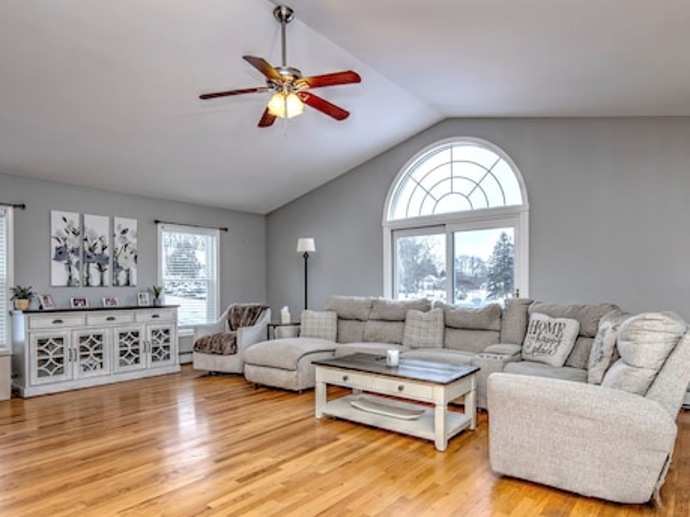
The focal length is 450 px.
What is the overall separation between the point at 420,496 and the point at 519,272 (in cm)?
330

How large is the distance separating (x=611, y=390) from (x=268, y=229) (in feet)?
19.4

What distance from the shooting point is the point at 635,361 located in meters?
2.43

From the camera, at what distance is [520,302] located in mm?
4589

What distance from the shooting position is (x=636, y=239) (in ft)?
14.6

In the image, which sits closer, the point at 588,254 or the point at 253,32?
the point at 253,32

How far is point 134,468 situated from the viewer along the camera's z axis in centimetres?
274

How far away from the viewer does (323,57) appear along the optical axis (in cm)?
405

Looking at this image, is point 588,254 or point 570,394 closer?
point 570,394

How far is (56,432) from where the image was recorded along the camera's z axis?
3.44m

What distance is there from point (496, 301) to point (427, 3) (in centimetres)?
336

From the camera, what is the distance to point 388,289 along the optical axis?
20.0 ft

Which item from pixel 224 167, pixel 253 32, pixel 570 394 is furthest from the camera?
pixel 224 167

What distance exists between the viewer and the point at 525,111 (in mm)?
4834

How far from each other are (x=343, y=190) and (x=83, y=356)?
394cm

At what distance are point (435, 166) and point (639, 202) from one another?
2300 millimetres

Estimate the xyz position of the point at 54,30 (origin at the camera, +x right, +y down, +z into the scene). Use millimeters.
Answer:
(-1981, -1547, 3122)

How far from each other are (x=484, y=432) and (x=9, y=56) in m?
4.45

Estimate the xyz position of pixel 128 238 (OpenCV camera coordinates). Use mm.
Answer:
(-2762, -251, 5728)

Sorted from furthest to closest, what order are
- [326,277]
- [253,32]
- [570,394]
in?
[326,277]
[253,32]
[570,394]

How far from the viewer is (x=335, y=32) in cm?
362

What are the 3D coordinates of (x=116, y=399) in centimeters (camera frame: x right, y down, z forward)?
(-229, 141, 442)

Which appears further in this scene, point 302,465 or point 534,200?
point 534,200
